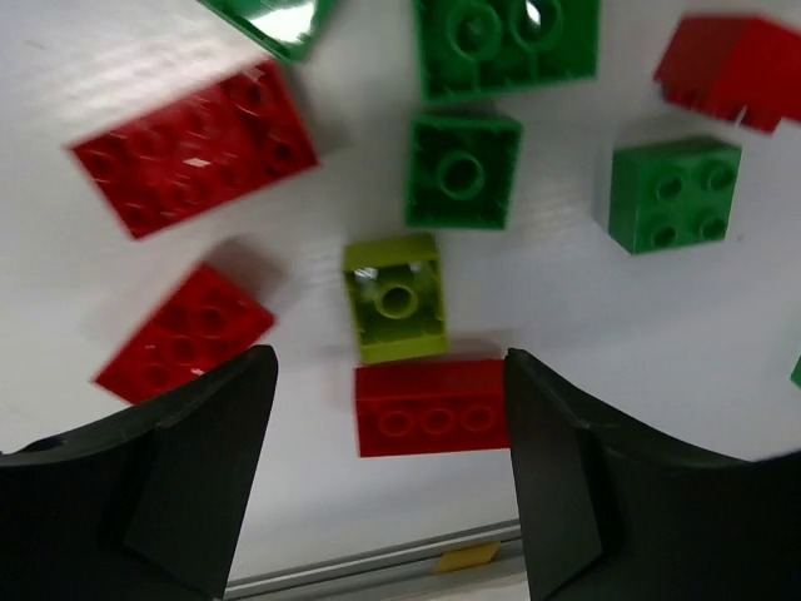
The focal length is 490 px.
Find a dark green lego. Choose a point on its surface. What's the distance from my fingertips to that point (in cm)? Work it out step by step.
Where the fingertips would meet: pixel (380, 360), depth: about 14.9 cm
Dark green lego: pixel (671, 187), depth: about 15.1 cm
Ahead = object depth - fingertip depth = 15.1 - 14.9 = 0.2 cm
Right of the fingertips: about 9.0 cm
Down from the fingertips: about -5.3 cm
Distance = sqrt(ahead^2 + right^2 + down^2) = sqrt(0.2^2 + 9.0^2 + (-5.3)^2) = 10.4 cm
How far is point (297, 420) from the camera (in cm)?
21.5
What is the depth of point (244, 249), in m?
0.17
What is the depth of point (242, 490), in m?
0.12
